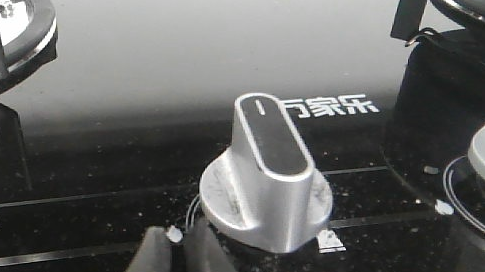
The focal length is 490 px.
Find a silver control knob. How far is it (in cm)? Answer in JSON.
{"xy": [268, 184], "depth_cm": 13.4}
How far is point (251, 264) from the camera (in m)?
0.154
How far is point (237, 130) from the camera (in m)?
0.155
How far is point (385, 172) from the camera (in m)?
0.193
